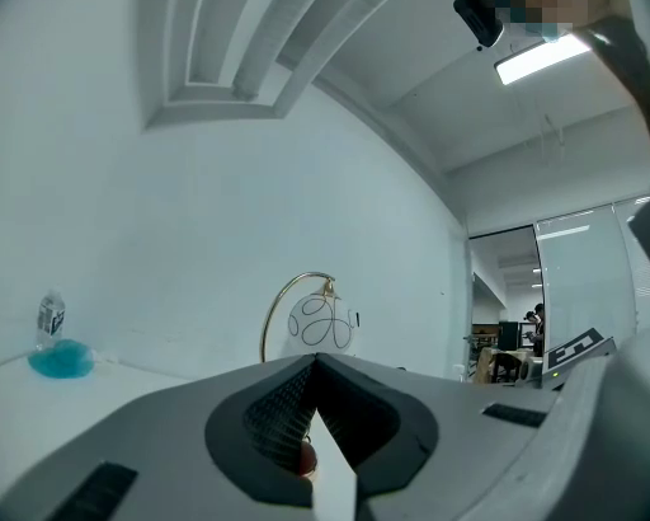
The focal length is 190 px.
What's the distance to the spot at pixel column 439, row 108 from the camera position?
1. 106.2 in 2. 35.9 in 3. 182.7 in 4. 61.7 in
4.

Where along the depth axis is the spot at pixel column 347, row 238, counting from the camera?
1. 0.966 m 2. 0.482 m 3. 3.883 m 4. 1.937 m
1.

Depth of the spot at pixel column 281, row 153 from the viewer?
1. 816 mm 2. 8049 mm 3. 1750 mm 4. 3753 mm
1.

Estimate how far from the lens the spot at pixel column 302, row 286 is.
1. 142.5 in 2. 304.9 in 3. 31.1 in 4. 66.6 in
3.

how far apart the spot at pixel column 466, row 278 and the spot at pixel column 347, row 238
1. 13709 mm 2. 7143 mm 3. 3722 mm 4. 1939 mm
4.

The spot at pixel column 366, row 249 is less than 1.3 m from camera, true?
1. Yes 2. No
1.

